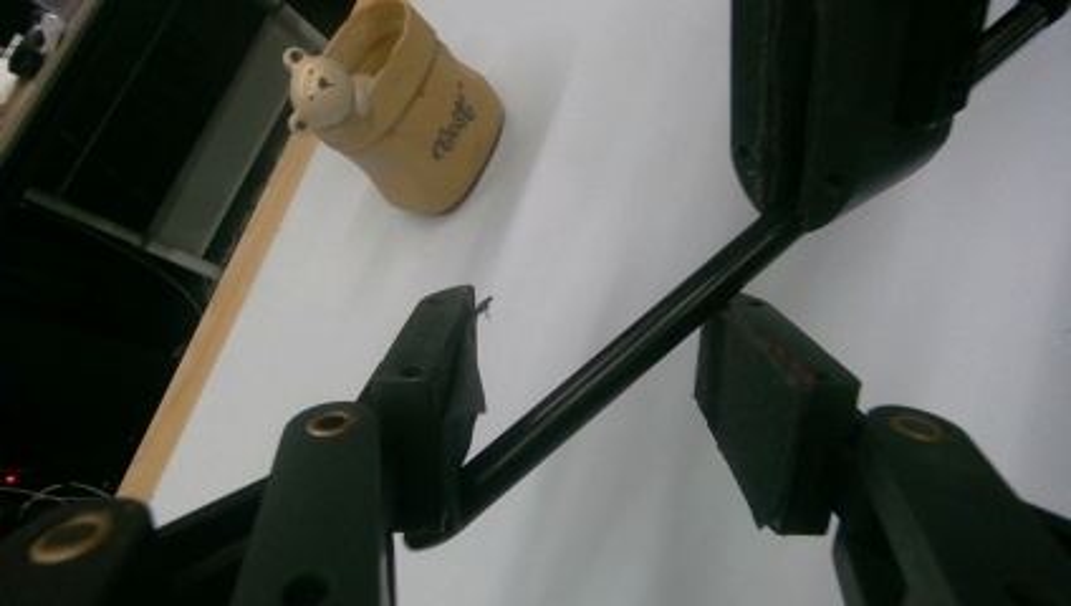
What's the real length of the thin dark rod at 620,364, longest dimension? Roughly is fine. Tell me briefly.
The real-world length of the thin dark rod at 620,364 comes to approximately 7 centimeters.
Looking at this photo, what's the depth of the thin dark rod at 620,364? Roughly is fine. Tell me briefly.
The range from the camera to the thin dark rod at 620,364 is 8 centimeters.
